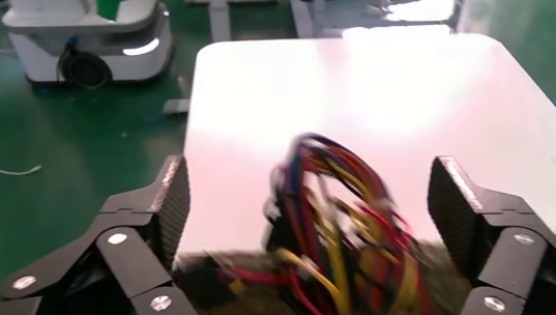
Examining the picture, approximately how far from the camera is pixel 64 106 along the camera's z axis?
74.44 inches

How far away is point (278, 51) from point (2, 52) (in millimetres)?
2017

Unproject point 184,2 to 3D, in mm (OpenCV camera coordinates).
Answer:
(-537, -893, 2587)

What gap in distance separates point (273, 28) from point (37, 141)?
4.081ft

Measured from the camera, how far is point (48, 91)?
6.438ft

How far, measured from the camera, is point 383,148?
2.115 ft

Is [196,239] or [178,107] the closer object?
[196,239]

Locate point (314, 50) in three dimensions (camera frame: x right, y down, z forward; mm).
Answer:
(68, -202, 849)

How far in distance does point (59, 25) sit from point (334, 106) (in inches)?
54.43

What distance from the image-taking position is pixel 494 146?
2.090 ft

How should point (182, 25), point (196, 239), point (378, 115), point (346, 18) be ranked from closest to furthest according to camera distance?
point (196, 239)
point (378, 115)
point (346, 18)
point (182, 25)

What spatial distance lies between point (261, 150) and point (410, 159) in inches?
8.30

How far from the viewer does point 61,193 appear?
1.527 m

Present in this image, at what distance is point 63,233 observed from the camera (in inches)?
55.32

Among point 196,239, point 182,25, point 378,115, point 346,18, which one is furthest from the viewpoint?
point 182,25

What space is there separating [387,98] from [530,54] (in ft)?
5.680

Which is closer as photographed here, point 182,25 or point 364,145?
point 364,145

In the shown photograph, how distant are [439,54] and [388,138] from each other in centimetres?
26.0

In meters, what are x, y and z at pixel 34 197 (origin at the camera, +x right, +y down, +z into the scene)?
(-0.821, 0.134, 1.522)

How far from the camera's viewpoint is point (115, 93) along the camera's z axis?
1944 millimetres

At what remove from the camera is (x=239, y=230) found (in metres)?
0.554

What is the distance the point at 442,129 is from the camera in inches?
26.38

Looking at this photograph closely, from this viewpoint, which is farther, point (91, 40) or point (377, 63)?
point (91, 40)
